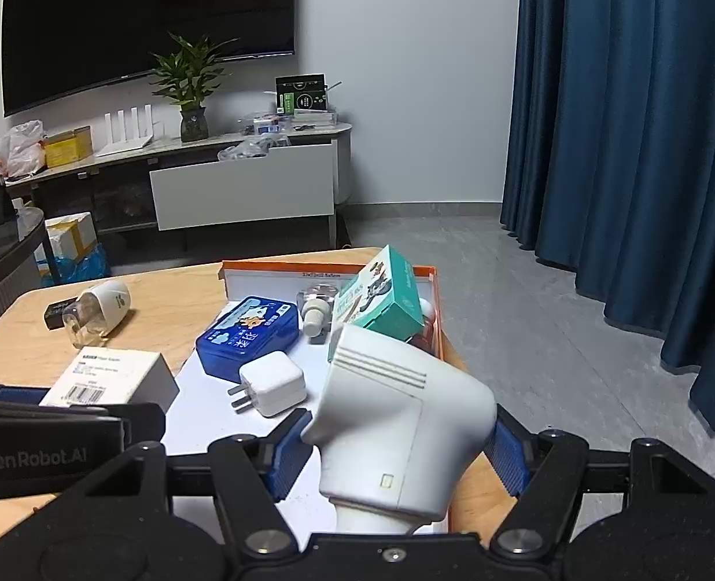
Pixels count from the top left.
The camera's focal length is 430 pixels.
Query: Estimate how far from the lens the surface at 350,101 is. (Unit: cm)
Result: The surface at 350,101 sits about 166.0 cm away.
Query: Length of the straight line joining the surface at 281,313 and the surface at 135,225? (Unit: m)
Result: roughly 1.318 m
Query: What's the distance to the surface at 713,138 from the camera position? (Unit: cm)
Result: It's about 71.2 cm away.
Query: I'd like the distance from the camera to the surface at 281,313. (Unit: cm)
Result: It's about 38.7 cm away.
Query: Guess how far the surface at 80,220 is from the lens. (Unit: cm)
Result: I'd estimate 128.6 cm.
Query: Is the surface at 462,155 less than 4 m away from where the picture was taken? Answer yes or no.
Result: Yes.
